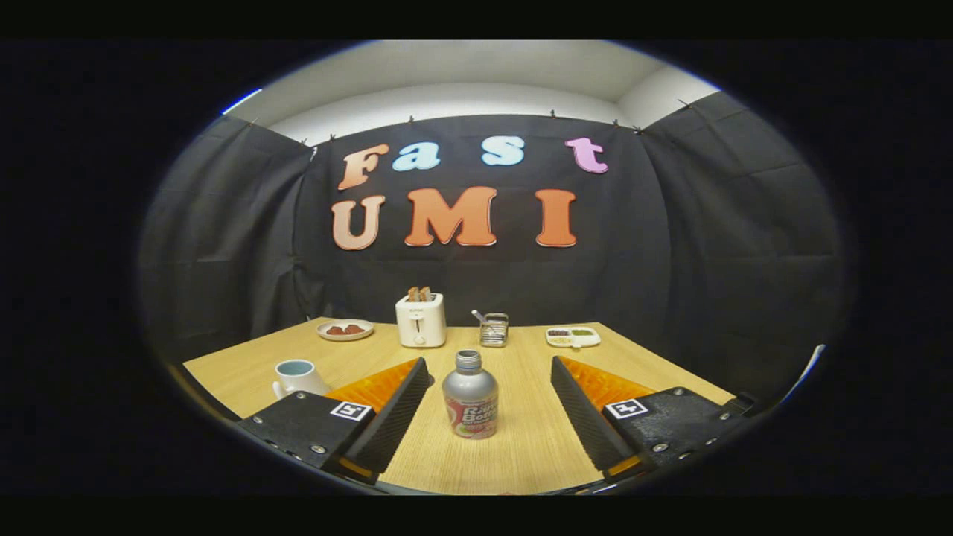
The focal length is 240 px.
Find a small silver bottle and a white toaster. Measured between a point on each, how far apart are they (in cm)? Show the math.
Small silver bottle: at (470, 397), depth ≈ 27.3 cm
White toaster: at (421, 320), depth ≈ 70.7 cm
Gap across the image ≈ 17.5 cm
Depth gap = 70.7 − 27.3 = 43.4 cm
Total distance = √(gap across the image² + depth gap²) = √(17.5² + 43.4²) = 46.8 cm
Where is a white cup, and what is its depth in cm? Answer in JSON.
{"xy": [298, 377], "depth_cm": 26.8}
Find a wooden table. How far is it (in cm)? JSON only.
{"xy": [521, 447], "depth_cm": 26.2}
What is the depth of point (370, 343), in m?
0.72
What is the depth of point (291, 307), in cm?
93.2
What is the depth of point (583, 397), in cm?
8.9
